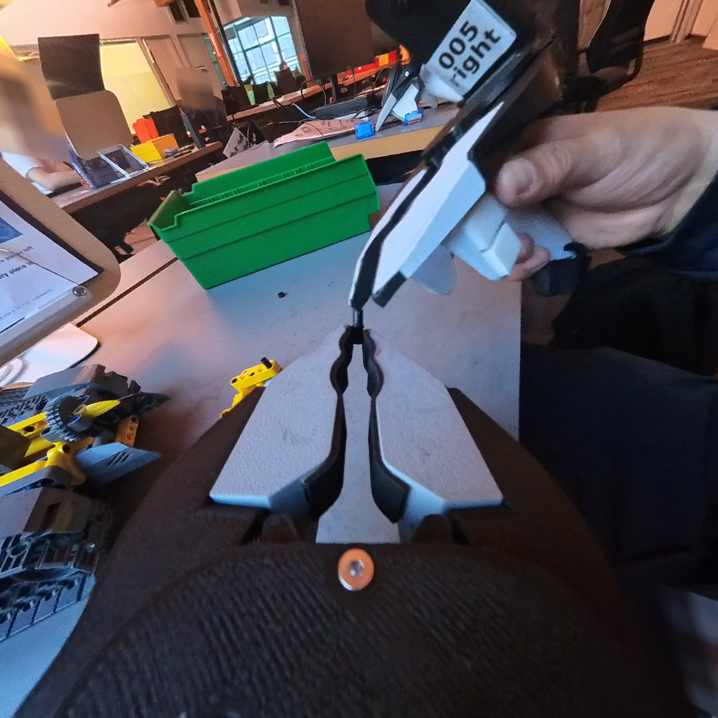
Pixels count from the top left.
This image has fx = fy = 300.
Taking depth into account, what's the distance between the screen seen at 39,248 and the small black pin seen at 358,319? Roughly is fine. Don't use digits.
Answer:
Sixteen inches.
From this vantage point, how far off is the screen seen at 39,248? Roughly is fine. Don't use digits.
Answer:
Thirteen inches.
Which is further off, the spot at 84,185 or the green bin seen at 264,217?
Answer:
The spot at 84,185.
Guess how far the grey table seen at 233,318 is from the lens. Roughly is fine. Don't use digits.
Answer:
Fourteen inches.
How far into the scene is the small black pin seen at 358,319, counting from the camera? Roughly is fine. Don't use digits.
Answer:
Six inches.
